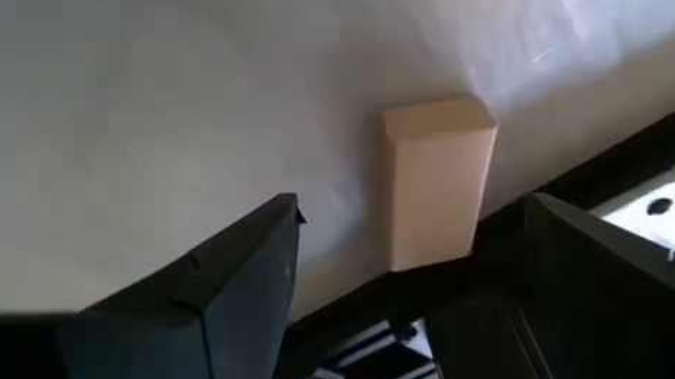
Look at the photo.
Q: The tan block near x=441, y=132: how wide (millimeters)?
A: 28 mm
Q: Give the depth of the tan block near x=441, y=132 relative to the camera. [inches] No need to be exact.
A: 5 in
